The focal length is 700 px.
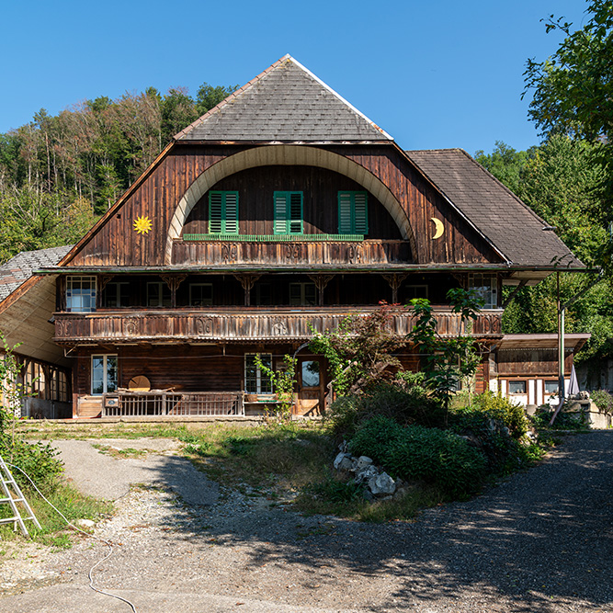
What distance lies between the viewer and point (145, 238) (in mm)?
26766

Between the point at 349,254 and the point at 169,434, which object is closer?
the point at 169,434

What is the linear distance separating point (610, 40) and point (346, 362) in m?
13.5

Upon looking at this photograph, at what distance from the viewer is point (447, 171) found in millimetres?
33188

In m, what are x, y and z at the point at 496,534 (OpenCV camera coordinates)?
(3.24, 3.88, 11.84)

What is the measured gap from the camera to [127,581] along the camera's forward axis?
32.1 ft

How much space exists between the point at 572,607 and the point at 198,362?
814 inches

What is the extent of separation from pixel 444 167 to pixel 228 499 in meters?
23.1

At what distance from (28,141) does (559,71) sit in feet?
217

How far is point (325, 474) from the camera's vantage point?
51.8 ft

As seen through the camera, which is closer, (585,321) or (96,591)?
(96,591)

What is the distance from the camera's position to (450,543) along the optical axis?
1144 centimetres

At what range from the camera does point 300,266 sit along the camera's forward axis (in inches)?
1053

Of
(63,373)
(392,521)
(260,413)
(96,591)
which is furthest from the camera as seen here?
(63,373)

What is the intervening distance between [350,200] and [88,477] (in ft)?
58.3

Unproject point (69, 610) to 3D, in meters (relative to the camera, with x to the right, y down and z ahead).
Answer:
(-2.92, 3.75, 8.58)

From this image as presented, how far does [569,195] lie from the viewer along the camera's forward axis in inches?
1809

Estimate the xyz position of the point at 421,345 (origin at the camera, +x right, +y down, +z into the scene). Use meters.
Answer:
(2.90, 0.97, 17.55)

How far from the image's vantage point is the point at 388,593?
9359mm

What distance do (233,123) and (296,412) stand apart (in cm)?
1174

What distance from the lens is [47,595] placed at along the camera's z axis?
9.14m

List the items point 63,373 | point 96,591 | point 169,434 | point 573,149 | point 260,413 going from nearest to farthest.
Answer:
point 96,591
point 169,434
point 260,413
point 63,373
point 573,149

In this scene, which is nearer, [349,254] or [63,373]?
[349,254]
